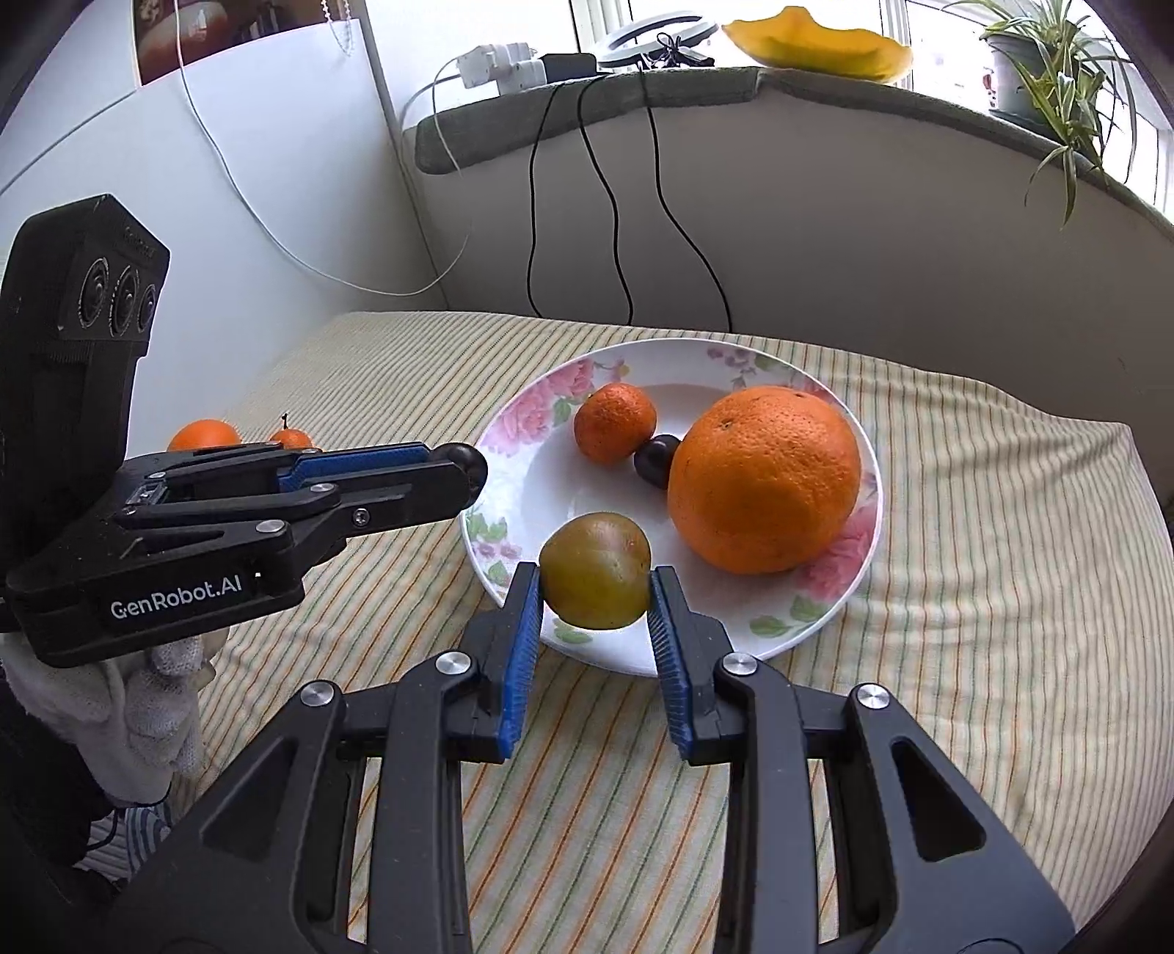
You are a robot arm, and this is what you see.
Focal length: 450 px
Would the dark fruit @ (654, 459) need a longer hook than the green-brown fruit @ (596, 561) to pull it in to the camera?
yes

Is the sign of range_to(the dark fruit @ (654, 459)) minus range_to(the green-brown fruit @ (596, 561)) positive or negative?
positive

